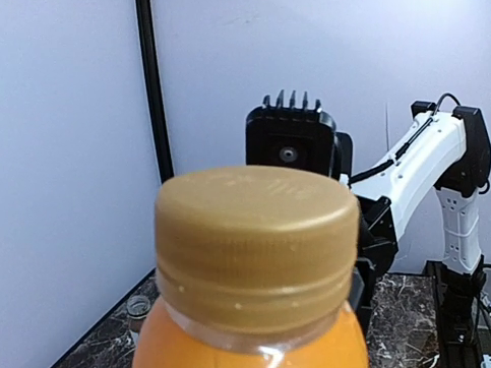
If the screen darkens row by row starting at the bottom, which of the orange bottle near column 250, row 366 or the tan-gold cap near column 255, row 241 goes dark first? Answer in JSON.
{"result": "the orange bottle"}
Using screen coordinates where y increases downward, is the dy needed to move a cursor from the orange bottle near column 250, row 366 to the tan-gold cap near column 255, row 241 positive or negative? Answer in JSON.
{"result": "negative"}
